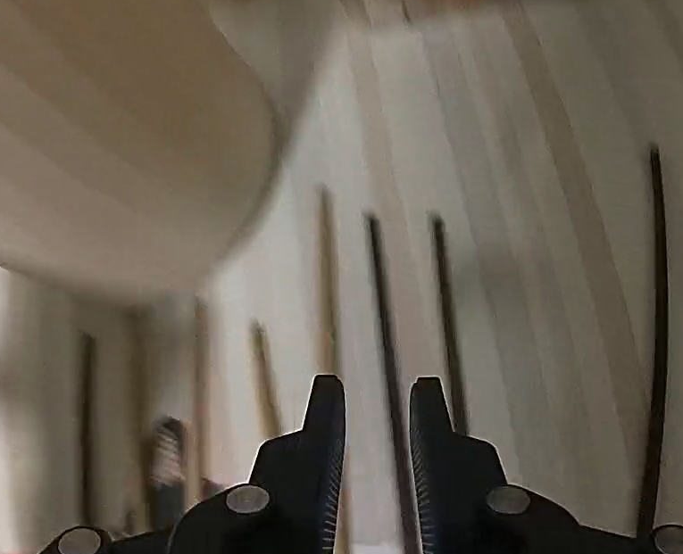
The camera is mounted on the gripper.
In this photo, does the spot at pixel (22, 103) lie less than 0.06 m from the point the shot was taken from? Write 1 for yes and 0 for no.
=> 0
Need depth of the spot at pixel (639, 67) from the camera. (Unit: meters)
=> ~0.223 m
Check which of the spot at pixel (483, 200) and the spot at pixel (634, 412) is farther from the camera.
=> The spot at pixel (483, 200)
